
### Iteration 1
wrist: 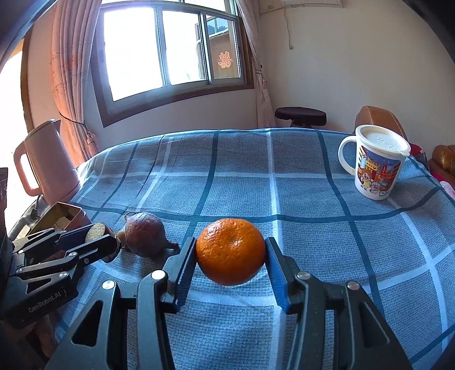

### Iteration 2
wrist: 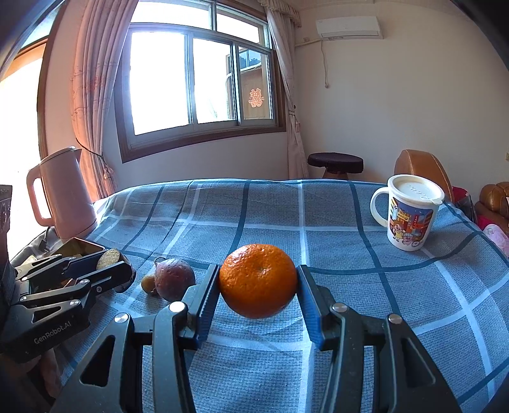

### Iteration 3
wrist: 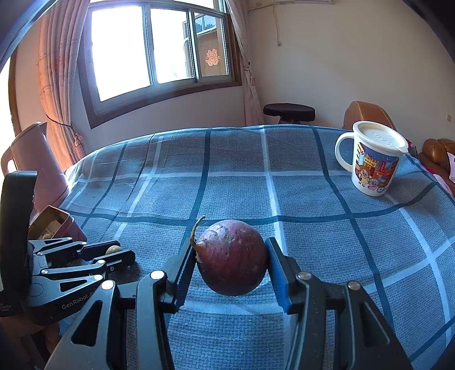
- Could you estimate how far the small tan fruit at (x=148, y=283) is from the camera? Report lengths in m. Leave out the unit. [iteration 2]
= 0.201
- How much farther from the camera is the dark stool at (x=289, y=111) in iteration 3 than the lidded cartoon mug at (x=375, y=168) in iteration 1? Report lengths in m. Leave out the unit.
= 1.426
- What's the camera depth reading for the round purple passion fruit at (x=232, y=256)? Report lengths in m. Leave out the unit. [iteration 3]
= 0.090
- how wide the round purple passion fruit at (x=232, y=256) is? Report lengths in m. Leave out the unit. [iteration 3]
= 0.042
